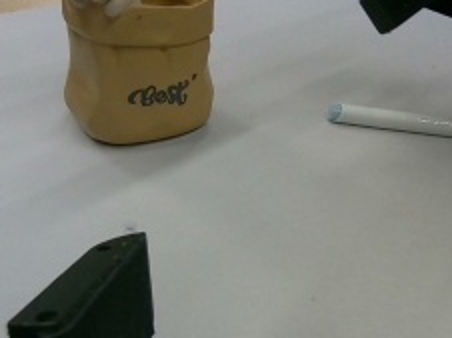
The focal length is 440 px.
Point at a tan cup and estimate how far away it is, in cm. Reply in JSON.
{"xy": [141, 81], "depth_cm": 22.5}
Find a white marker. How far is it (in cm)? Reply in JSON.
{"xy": [343, 113], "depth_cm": 29.6}
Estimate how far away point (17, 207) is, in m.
0.21
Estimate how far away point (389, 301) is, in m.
0.20
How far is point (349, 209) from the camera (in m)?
0.24
